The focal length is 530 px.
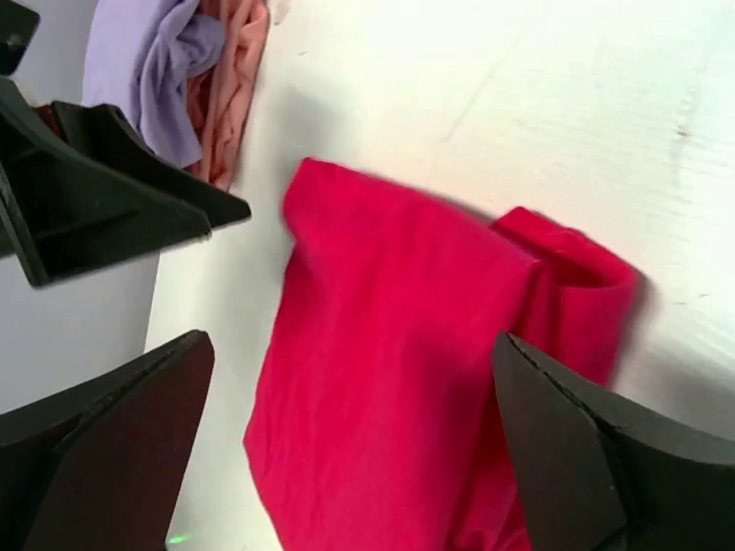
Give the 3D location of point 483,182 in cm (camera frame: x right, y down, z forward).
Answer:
(5.5, -4.4, 25.1)

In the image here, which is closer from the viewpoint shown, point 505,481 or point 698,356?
point 698,356

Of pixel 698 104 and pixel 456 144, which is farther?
pixel 456 144

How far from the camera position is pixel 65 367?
84.7 cm

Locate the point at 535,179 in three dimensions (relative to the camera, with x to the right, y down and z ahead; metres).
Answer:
(0.072, -0.041, 0.225)

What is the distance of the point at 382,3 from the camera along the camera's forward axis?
1.082 feet

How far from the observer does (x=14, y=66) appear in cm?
30.7

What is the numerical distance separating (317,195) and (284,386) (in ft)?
0.39

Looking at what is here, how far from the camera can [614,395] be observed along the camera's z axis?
0.314ft

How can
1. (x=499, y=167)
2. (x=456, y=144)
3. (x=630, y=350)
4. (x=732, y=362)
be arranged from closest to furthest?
1. (x=732, y=362)
2. (x=630, y=350)
3. (x=499, y=167)
4. (x=456, y=144)

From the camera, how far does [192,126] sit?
48.0 centimetres

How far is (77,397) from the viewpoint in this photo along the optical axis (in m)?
0.09

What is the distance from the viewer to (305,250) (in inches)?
11.69

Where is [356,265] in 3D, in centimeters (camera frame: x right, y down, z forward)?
(-0.5, -0.5, 24.7)

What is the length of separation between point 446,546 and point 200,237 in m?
0.18

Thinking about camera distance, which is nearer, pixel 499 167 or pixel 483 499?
pixel 483 499

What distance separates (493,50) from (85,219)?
8.46 inches

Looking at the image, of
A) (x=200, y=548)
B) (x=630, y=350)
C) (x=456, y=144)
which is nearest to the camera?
(x=630, y=350)

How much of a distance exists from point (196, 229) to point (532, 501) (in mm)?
208

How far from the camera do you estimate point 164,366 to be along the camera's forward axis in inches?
4.48

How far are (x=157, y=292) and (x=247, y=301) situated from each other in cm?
37.7

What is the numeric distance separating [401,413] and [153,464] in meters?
0.12

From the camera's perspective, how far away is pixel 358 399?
0.818 feet
